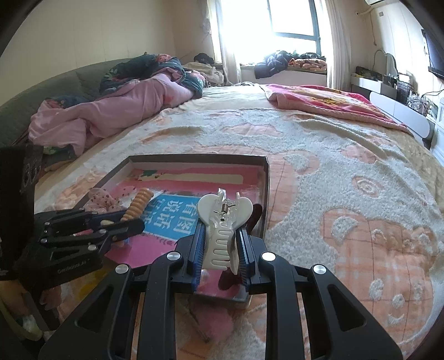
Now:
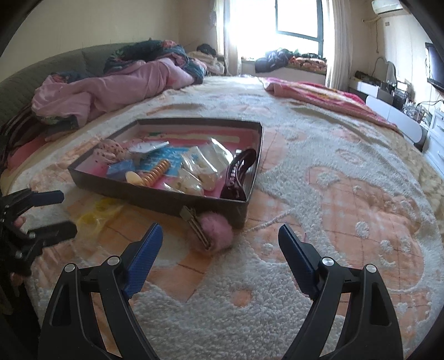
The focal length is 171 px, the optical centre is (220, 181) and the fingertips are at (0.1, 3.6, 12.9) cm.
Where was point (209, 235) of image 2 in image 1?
[207, 336]
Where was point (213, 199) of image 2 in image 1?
[212, 296]
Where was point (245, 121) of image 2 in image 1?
[249, 155]
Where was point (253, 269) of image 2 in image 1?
[254, 353]
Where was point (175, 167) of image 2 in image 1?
[170, 226]
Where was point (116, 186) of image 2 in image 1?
[108, 262]
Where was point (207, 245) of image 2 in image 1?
[206, 340]
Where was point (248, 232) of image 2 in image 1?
[251, 312]
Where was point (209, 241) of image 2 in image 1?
[208, 338]
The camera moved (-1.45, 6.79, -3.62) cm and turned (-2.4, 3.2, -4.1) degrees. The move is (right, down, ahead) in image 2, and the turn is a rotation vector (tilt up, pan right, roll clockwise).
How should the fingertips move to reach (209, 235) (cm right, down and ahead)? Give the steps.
Same point in image 1: (207, 336)
Lens distortion: too large to triangulate
Depth by eye ≈ 13.1 cm
Right of the camera ≈ -0.9 cm
Down from the camera ≈ 4.3 cm
Offset = (right, down, depth) - fingertips = (-0.9, 4.3, 13.1) - (0.1, 3.6, 12.9) = (-1.0, 0.7, 0.2) cm
Between the fingers? yes
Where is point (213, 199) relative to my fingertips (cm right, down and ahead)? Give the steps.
Same point in image 1: (212, 296)
Lens distortion: too large to triangulate
Depth by eye ≈ 14.8 cm
Right of the camera = (x - centre x) * depth / focal length = (213 - 220) * 14.8 / 171 = -0.6 cm
Down from the camera = (y - centre y) * depth / focal length = (199 - 181) * 14.8 / 171 = 1.6 cm
Offset = (right, down, depth) - fingertips = (-0.6, 1.6, 14.8) - (0.1, 3.6, 12.9) = (-0.7, -2.0, 1.9) cm
Between the fingers? no
